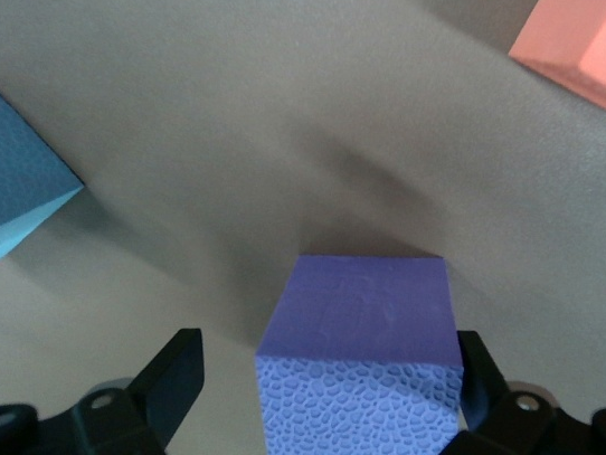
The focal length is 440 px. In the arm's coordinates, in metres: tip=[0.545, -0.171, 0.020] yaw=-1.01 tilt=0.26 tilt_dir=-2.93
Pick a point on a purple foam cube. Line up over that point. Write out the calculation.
Purple foam cube: pixel (358, 359)
Going straight down, the gripper lands at: (328, 355)
Gap right in the image ≈ 0.014 m
Gap up in the image ≈ 0.026 m
Image right, in the arm's axes = (cos(yaw), sin(yaw)) = (cos(-1.01), sin(-1.01)) = (0.532, -0.847)
Image up, in the arm's axes = (-sin(yaw), cos(yaw)) = (0.847, 0.532)
Move = gap right × image right + gap up × image up = 0.014 × (0.532, -0.847) + 0.026 × (0.847, 0.532) = (0.029, 0.002) m
Goal = tip + move = (0.545, -0.171) + (0.029, 0.002) = (0.574, -0.169) m
Distance to move = √(0.029² + 0.002²) = 0.029 m
Already lined up (within 0.02 m)? 0.029 ≥ 0.02, so no
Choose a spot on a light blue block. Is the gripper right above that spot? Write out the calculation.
Light blue block: pixel (35, 183)
Going straight down, the gripper lands at: (328, 355)
Gap right in the image ≈ -0.111 m
Gap up in the image ≈ 0.065 m
Image right, in the arm's axes = (cos(yaw), sin(yaw)) = (cos(-1.01), sin(-1.01)) = (0.532, -0.847)
Image up, in the arm's axes = (-sin(yaw), cos(yaw)) = (0.847, 0.532)
Move = gap right × image right + gap up × image up = -0.111 × (0.532, -0.847) + 0.065 × (0.847, 0.532) = (-0.004, 0.129) m
Goal = tip + move = (0.545, -0.171) + (-0.004, 0.129) = (0.541, -0.042) m
Distance to move = √((-0.004)² + 0.129²) = 0.129 m
Lined up (within 0.02 m)? 0.129 ≥ 0.02, so no
